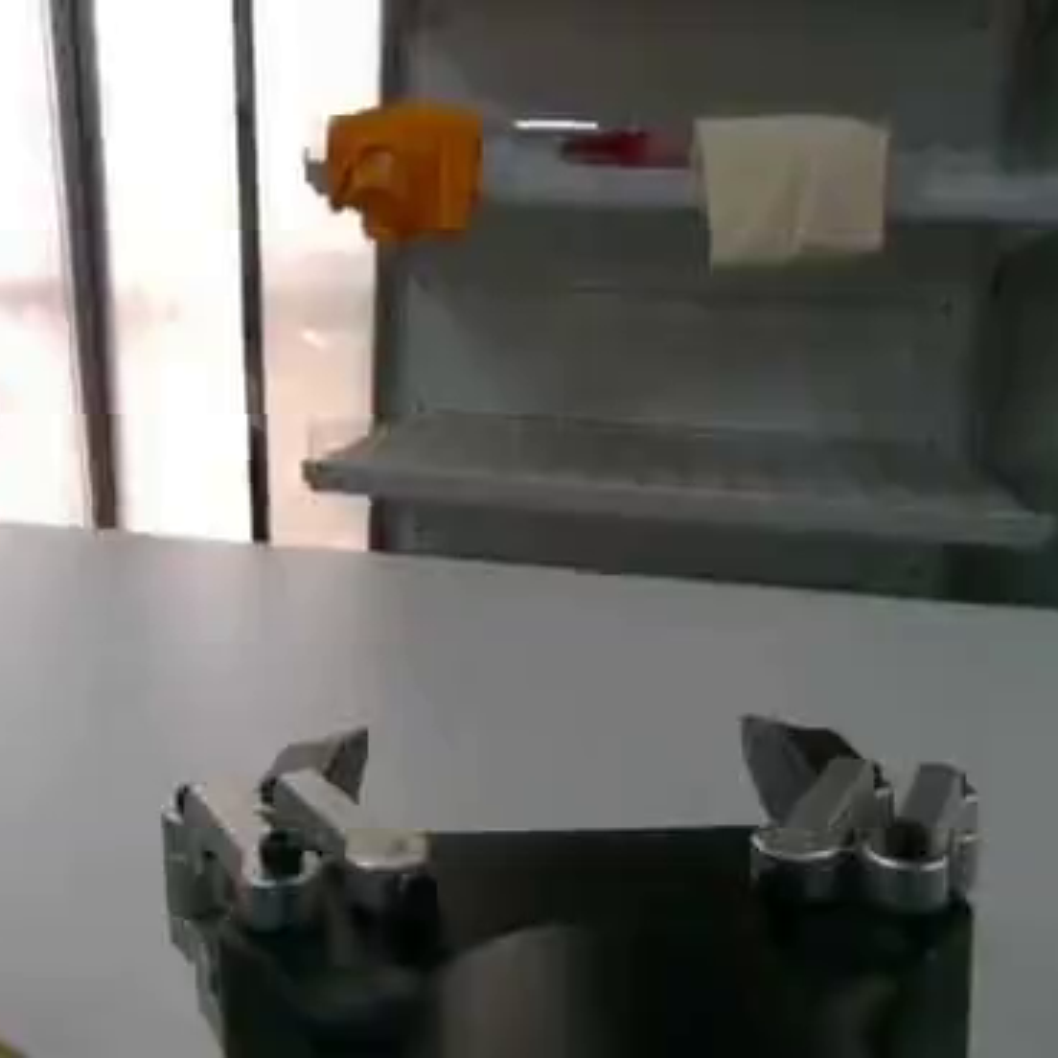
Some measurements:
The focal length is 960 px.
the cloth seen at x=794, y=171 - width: 19 centimeters.
